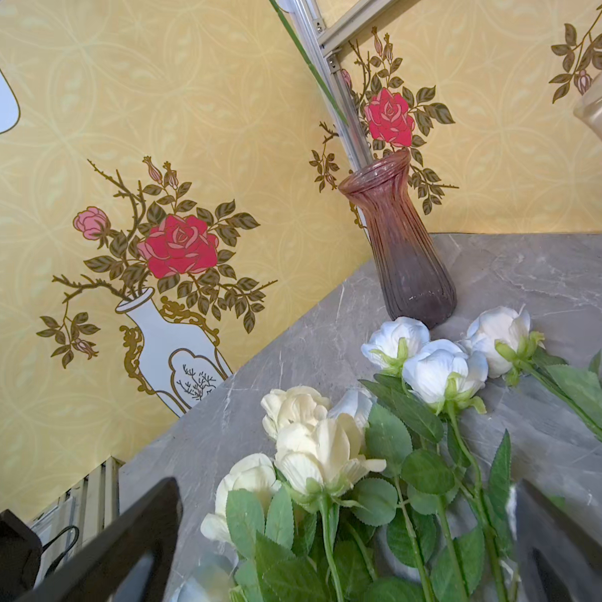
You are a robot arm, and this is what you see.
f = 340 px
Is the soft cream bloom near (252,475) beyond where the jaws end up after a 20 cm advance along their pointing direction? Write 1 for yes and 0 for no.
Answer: 0
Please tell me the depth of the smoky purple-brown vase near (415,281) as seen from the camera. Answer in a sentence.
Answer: Along the camera's viewing axis, the smoky purple-brown vase near (415,281) is 45.2 cm out.
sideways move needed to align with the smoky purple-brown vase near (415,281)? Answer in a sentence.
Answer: Lining my fingers up with the smoky purple-brown vase near (415,281) takes a sideways move of 10.1 cm right.
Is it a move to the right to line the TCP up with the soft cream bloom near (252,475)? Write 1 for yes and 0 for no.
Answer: 0
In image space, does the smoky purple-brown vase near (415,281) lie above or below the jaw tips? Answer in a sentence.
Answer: In the shot, the smoky purple-brown vase near (415,281) is above the jaw tips.
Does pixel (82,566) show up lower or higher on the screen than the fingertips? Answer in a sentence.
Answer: In the shot, pixel (82,566) appears lower than the fingertips.
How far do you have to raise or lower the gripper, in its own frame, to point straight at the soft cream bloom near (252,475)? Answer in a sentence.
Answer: The up/down move of the end effector in its own frame that lines it up with the soft cream bloom near (252,475) is 19.7 cm down.
